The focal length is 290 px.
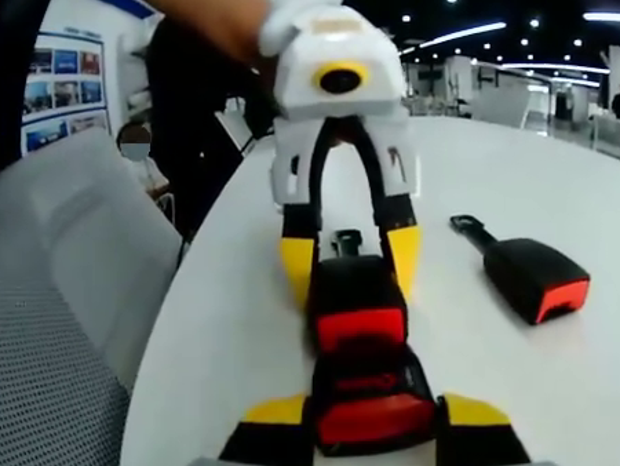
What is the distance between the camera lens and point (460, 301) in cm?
16.5

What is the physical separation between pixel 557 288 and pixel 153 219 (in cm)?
37.6

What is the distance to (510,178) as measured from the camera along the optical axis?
381 mm

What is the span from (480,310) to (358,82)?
154 millimetres

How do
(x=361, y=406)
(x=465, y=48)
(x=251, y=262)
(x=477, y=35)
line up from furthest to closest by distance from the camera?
(x=465, y=48), (x=477, y=35), (x=251, y=262), (x=361, y=406)

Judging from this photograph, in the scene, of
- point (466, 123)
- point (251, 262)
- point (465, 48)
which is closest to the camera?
point (251, 262)

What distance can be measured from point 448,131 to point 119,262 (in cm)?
101.5

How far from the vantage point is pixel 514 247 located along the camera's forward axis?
16.4 centimetres

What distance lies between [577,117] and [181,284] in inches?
257.81

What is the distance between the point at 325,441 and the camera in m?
0.090

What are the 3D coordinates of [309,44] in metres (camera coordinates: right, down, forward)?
(-0.005, -0.097, 0.128)

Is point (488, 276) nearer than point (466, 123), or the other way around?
point (488, 276)

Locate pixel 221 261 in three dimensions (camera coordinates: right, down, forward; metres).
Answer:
(-0.089, 0.026, 0.279)

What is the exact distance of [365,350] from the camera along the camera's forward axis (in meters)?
0.121

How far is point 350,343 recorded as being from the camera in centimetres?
13.0

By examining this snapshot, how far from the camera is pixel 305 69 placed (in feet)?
0.446

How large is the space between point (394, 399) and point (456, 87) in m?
6.603

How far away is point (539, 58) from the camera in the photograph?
3.812 m

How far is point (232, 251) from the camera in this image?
292 millimetres

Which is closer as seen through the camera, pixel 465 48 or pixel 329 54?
pixel 329 54

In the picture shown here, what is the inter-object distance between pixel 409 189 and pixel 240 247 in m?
0.186

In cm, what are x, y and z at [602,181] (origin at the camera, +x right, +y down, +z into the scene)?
(56.7, -13.6, 35.3)

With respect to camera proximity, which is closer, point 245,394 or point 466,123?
point 245,394
